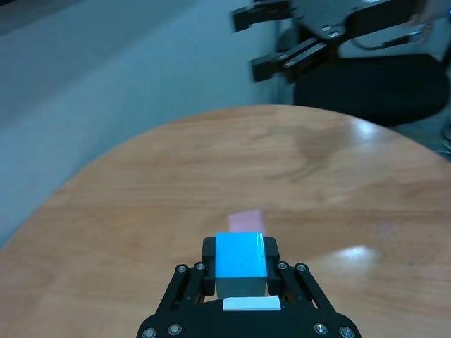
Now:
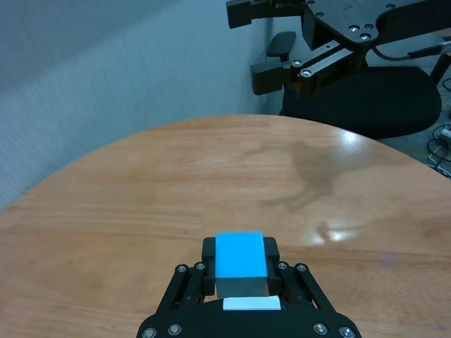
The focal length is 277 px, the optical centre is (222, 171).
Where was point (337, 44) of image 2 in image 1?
[315, 39]
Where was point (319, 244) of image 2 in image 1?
[315, 207]
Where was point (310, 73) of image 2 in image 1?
[291, 64]
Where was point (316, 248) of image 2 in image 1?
[312, 210]
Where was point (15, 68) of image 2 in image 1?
[60, 75]
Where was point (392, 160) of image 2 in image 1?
[382, 137]
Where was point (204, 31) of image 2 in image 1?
[215, 32]
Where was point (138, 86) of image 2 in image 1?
[157, 86]
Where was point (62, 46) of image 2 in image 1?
[94, 54]
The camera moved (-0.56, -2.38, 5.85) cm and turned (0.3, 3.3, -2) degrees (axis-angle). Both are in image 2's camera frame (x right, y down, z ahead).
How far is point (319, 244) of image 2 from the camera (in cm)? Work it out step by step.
In image 1: (315, 207)
Lens distortion: small
Corrected for the turn = (315, 207) rotated by (-0.3, -3.3, 2) degrees = (296, 211)
Disparity in y = 211 - 244 = -33 px
Pixels from centre = 211 - 171 = 40 px
Depth = (focal length * move down - pixels from centre * move ahead) / disparity = (277 * (-2.38) - 40 * 5.85) / (-33) = (-659.26 - 234) / (-33) = -893.26 / (-33) = 27.1 cm
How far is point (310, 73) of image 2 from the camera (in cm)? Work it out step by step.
In image 1: (291, 64)
Lens distortion: small
Corrected for the turn = (291, 64) rotated by (-0.3, -3.3, 2) degrees = (278, 69)
Disparity in x = 278 - 310 = -32 px
Pixels from centre = 278 - 222 = 56 px
Depth = (focal length * move right - pixels from centre * move ahead) / disparity = (277 * (-0.56) - 56 * 5.85) / (-32) = (-155.12 - 327.6) / (-32) = -482.72 / (-32) = 15.1 cm
